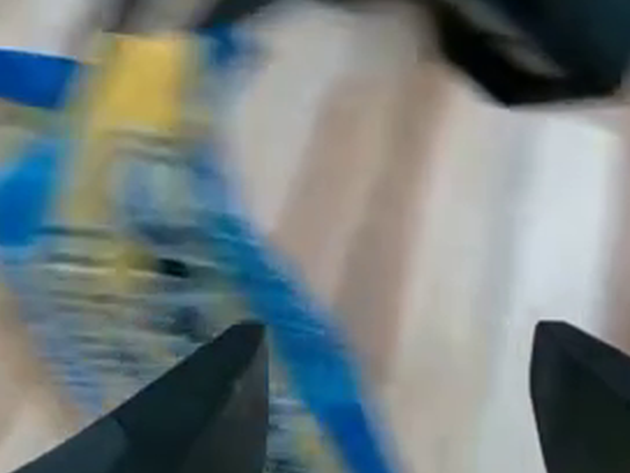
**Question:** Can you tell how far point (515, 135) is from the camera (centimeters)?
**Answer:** 43.4cm

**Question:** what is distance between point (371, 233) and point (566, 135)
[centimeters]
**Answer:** 13.2cm

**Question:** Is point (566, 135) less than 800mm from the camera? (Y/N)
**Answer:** Y

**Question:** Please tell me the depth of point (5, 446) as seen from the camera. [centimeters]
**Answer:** 35.4cm

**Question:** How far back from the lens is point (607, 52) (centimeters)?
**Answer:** 17.2cm

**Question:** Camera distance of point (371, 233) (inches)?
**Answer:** 16.0in

